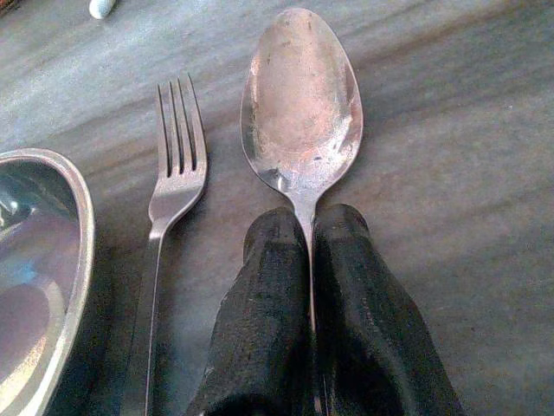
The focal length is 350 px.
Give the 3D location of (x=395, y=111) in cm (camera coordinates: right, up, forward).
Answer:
(3.8, 2.9, 11.0)

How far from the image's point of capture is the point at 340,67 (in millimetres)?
116

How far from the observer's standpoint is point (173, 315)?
10.1cm

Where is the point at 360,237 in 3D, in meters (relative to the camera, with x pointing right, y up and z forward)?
(0.021, -0.009, 0.088)

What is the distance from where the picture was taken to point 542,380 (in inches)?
2.64

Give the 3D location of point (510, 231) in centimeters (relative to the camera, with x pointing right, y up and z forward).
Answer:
(5.5, -0.7, 8.2)

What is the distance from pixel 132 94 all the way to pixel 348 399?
16.5 centimetres

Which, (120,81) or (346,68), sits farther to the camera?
(120,81)

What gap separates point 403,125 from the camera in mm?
107

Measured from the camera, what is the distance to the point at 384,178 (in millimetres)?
101

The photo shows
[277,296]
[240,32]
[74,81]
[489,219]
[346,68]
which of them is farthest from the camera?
[74,81]

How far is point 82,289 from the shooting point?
8.5 cm

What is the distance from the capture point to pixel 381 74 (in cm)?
11.9

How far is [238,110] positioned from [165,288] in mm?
71

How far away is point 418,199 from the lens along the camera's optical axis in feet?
0.310

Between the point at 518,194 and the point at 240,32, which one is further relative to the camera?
the point at 240,32

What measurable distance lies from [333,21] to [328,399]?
0.136 metres

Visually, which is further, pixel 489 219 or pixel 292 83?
pixel 292 83

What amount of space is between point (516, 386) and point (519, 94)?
77 mm

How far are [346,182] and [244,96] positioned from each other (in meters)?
0.047

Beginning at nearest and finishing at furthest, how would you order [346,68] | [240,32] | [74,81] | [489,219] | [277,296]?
[277,296]
[489,219]
[346,68]
[240,32]
[74,81]

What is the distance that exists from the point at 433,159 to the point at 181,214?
0.263 feet

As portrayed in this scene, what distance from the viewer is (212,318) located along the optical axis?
0.315ft
